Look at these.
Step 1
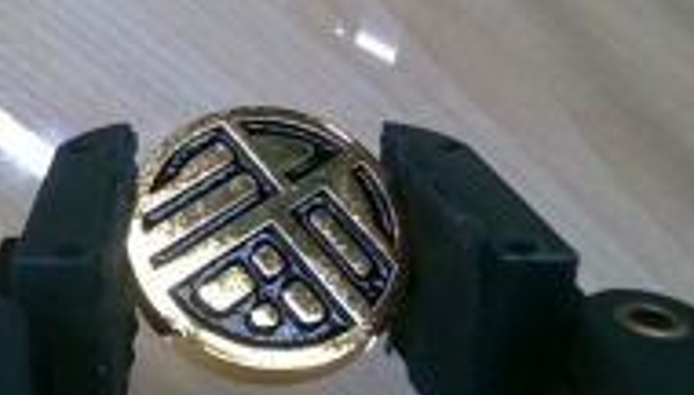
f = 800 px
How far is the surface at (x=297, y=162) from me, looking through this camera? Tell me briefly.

Approximately 9.6 cm.

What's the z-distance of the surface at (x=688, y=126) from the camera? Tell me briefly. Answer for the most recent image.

Maybe 19.2 cm.

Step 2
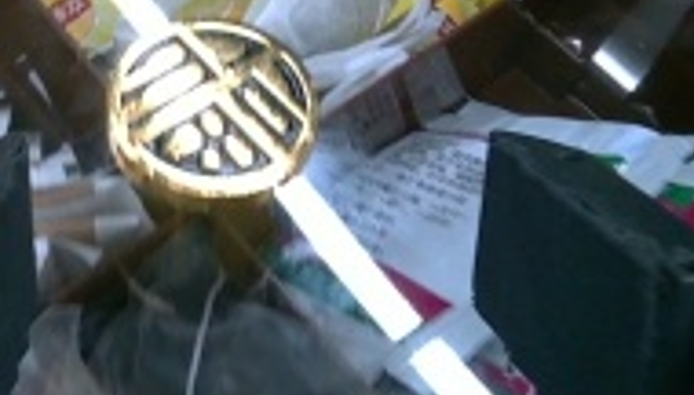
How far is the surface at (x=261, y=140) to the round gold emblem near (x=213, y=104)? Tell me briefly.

Straight line: 1.0 cm.

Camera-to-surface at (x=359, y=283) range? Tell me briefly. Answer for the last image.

Looks like 15.2 cm.

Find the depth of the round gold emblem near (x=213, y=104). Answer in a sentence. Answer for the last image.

The depth is 12.0 cm.

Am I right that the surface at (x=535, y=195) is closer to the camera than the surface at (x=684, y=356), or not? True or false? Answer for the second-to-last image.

False

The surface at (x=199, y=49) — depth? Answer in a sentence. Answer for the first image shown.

I'd estimate 17.0 cm.

